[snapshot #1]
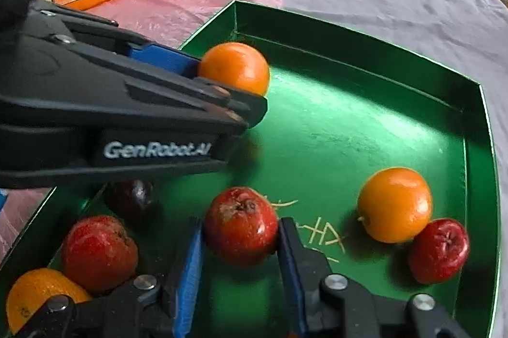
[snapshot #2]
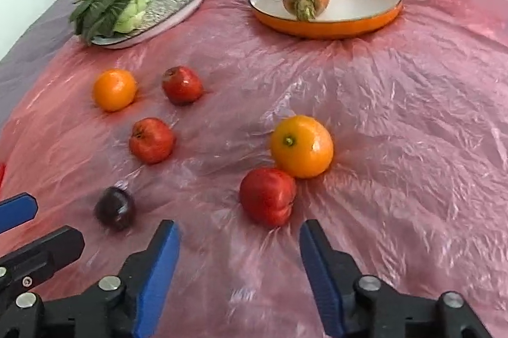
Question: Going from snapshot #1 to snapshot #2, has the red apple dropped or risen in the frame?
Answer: risen

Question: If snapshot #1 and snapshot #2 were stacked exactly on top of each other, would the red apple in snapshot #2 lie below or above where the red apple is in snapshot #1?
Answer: above

